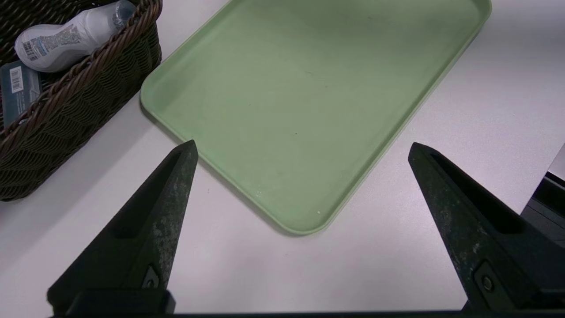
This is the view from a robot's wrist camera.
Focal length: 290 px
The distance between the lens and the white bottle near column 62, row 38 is thirty centimetres.
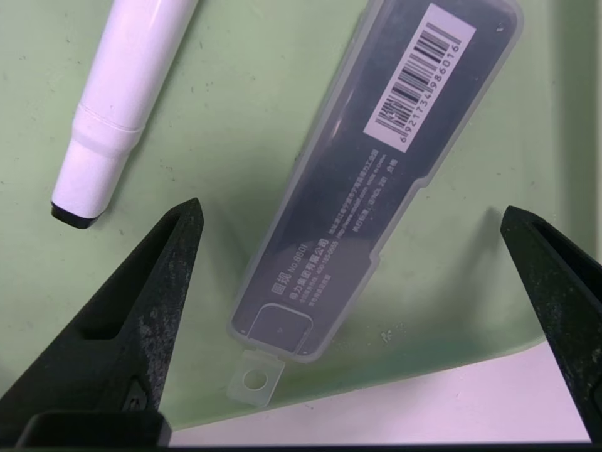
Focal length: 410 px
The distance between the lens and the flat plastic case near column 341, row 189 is eleven centimetres.
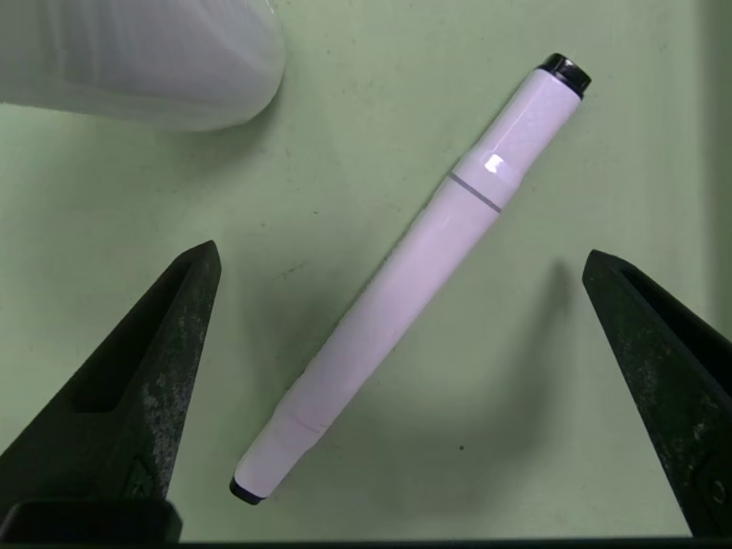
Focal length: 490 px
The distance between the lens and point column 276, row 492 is seventeen centimetres.
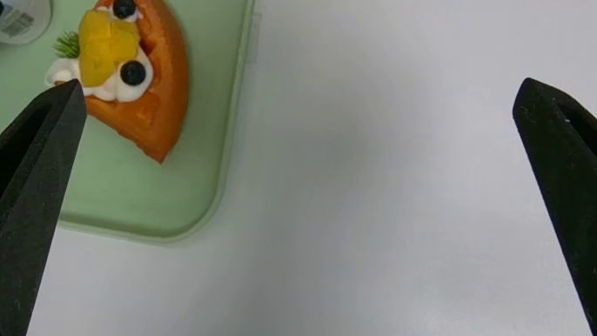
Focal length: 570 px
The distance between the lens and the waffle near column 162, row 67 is thirty centimetres.
